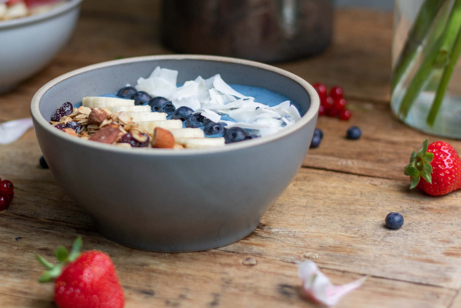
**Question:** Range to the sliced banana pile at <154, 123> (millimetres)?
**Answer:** about 411 millimetres

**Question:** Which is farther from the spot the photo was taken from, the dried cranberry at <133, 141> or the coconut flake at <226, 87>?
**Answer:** the coconut flake

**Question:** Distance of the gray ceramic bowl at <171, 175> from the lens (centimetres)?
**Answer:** about 36.7 centimetres

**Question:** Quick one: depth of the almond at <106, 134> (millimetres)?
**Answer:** about 393 millimetres

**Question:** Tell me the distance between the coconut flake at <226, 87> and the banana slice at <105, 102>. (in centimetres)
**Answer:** about 7.9 centimetres

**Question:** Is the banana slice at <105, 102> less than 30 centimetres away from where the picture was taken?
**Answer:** nope

